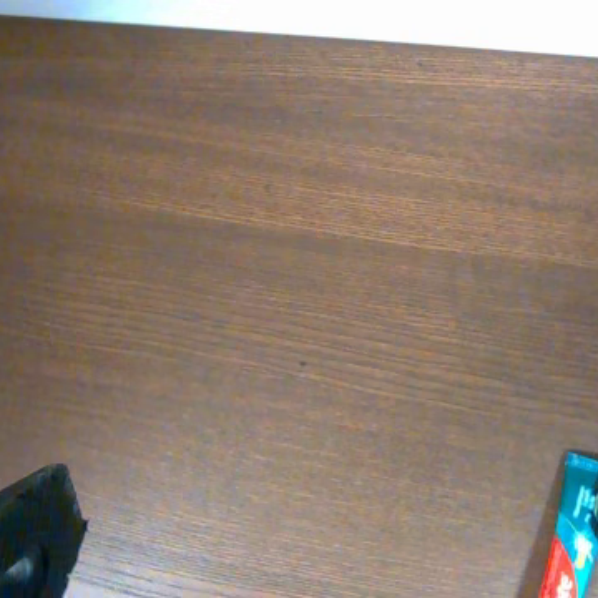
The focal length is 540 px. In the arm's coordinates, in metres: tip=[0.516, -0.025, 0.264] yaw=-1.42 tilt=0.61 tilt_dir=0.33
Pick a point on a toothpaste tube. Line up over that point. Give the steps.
Toothpaste tube: pixel (577, 547)
Spot straight below the gripper: (389, 408)
Gap right in the image: about 0.114 m
Gap up in the image: about -0.080 m
Image right, in the arm's axes = (cos(yaw), sin(yaw)) = (cos(-1.42), sin(-1.42)) = (0.150, -0.989)
Image up, in the arm's axes = (-sin(yaw), cos(yaw)) = (0.989, 0.150)
Move = gap right * image right + gap up * image up = 0.114 * (0.150, -0.989) + (-0.080) * (0.989, 0.150) = (-0.062, -0.125) m
Goal = tip + move = (0.516, -0.025) + (-0.062, -0.125) = (0.454, -0.150) m
Length of the move = sqrt((-0.062)^2 + (-0.125)^2) = 0.140 m
Lined up before the move (within 0.02 m)? 0.140 >= 0.02, so no
